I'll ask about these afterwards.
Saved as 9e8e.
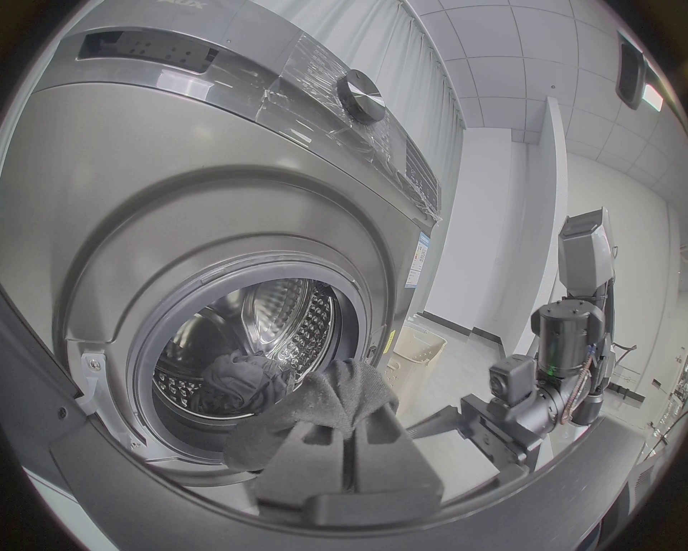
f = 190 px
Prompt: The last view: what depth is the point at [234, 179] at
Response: 112 mm

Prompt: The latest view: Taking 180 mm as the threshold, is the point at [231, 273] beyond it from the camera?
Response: no

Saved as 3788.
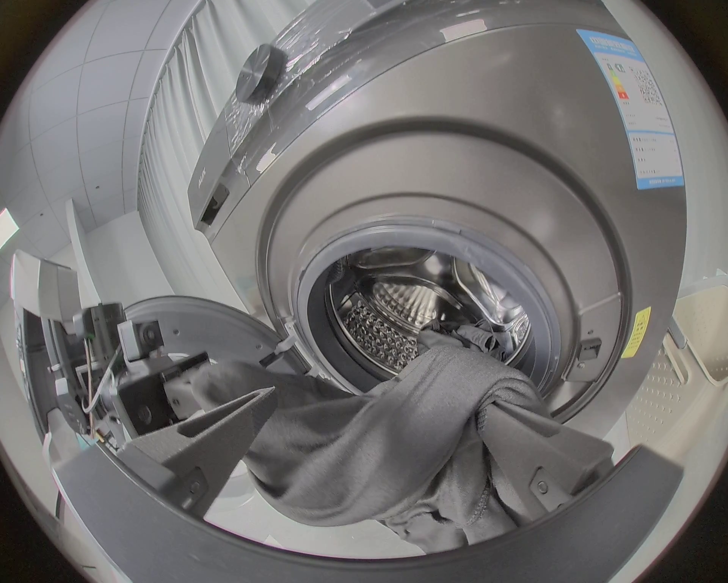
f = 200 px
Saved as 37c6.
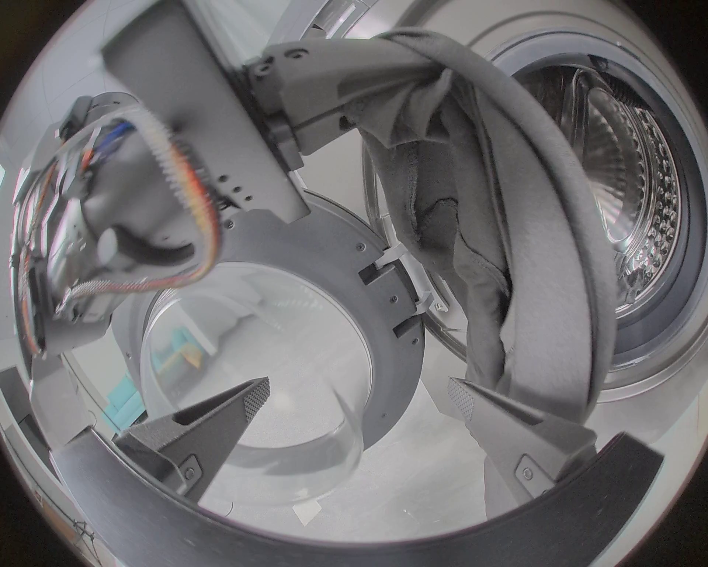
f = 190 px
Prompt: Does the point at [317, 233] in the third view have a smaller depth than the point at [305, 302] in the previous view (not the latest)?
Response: yes

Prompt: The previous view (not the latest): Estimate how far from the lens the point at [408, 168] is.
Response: 125 mm

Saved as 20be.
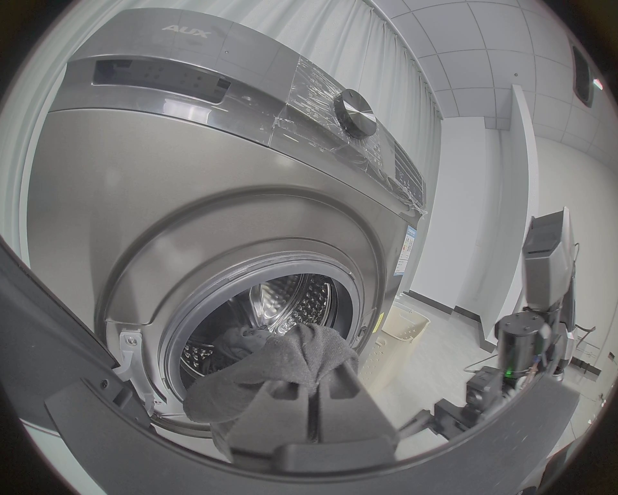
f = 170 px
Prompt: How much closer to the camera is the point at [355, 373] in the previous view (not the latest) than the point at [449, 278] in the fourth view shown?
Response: 1554 mm

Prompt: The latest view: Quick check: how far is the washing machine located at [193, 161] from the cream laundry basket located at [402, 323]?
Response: 1065 mm

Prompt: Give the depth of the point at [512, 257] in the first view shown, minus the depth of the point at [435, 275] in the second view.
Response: 1317 mm

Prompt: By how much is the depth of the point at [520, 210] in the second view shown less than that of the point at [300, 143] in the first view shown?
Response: 21 mm

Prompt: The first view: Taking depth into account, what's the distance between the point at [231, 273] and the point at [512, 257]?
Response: 2719 mm

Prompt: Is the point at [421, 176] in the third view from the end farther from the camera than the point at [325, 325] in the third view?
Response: no

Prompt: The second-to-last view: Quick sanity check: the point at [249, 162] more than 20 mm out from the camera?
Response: yes

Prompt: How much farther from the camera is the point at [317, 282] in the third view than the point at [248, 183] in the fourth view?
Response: 62 mm

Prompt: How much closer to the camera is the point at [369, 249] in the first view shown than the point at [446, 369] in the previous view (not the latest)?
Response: 57 mm

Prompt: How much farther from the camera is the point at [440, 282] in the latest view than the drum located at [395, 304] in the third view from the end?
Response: 1295 mm

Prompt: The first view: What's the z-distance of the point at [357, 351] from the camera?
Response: 303 mm

